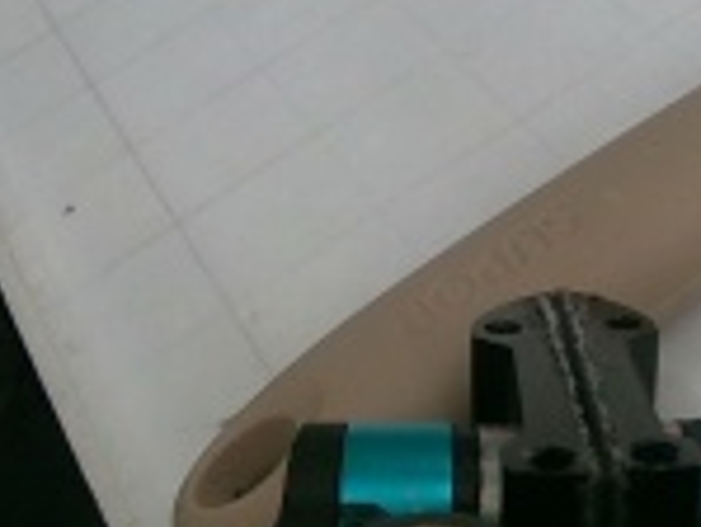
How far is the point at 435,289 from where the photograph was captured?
10.8 centimetres

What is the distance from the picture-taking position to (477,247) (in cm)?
10.9

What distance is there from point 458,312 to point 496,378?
0.01 m

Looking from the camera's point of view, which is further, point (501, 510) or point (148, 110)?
point (148, 110)

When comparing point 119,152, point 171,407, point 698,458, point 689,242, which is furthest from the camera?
point 119,152

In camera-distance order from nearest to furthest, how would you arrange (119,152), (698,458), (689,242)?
(698,458) < (689,242) < (119,152)

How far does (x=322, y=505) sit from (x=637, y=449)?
0.081ft

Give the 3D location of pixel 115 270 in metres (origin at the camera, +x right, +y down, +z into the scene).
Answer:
(-0.034, 0.001, 0.153)

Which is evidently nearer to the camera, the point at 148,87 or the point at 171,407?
the point at 171,407

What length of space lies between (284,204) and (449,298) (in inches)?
1.97

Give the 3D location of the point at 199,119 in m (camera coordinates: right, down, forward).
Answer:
(-0.023, -0.022, 0.167)

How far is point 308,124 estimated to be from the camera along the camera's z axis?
6.27 inches

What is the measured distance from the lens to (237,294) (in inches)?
5.65

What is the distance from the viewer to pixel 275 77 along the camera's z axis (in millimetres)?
168

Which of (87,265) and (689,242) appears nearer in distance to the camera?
(689,242)

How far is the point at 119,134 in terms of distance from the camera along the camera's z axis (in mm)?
171

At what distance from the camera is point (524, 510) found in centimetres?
7.2

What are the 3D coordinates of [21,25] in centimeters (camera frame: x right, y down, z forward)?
(-5.9, -4.3, 19.7)

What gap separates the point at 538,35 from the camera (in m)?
0.16

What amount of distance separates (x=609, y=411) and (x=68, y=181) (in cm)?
11.3

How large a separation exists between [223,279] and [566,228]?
57 millimetres

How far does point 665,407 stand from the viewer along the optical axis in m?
0.11
